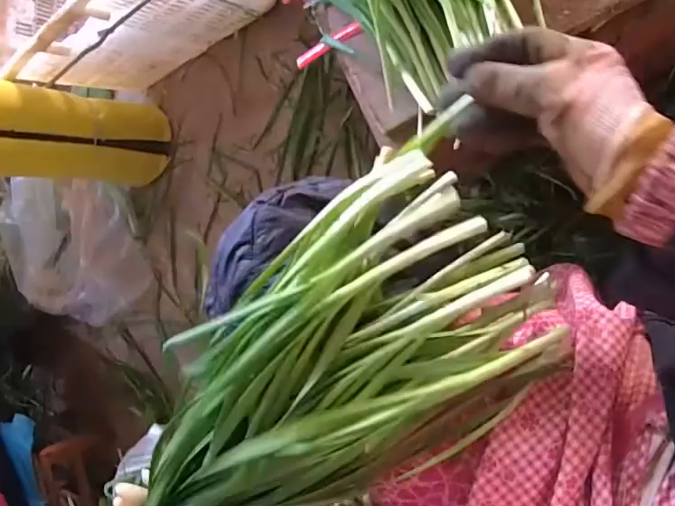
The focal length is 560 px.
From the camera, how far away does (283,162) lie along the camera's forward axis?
0.914 metres

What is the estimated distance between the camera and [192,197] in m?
1.024

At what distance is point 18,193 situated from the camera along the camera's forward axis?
987mm

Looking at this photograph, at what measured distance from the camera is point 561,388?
321mm

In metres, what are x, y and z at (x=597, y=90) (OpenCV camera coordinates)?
(0.126, -0.082, 0.244)

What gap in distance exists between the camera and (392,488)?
34.5 centimetres

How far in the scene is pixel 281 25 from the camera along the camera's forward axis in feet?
2.959

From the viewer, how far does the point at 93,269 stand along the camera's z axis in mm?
999

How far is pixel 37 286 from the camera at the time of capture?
1.061 meters

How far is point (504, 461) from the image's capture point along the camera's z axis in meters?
0.309
